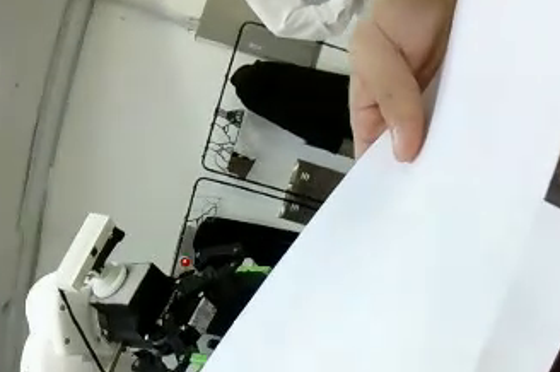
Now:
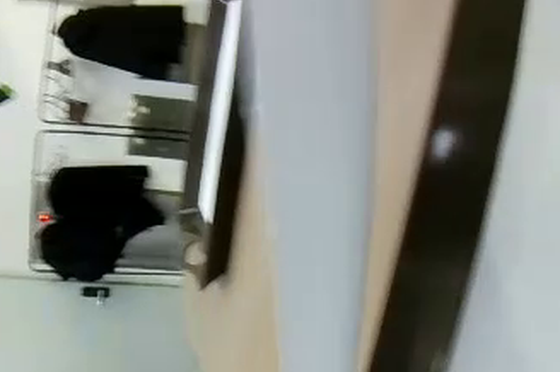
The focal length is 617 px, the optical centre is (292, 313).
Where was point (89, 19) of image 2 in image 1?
[267, 75]
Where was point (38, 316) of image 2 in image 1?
hidden
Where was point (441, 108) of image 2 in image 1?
out of view
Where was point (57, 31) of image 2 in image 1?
[230, 78]
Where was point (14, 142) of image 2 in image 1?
[169, 180]
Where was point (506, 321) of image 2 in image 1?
out of view
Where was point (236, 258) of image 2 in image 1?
out of view
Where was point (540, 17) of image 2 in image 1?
out of view
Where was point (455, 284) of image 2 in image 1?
out of view
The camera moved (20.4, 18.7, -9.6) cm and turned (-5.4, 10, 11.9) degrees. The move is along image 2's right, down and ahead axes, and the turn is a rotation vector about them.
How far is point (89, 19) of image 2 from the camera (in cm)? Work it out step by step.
In image 1: (267, 75)
Lens distortion: too large to triangulate
Estimated depth ≈ 367.4 cm
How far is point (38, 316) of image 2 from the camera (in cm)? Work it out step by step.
In image 1: hidden, so can't triangulate
Estimated depth ≈ 475.2 cm
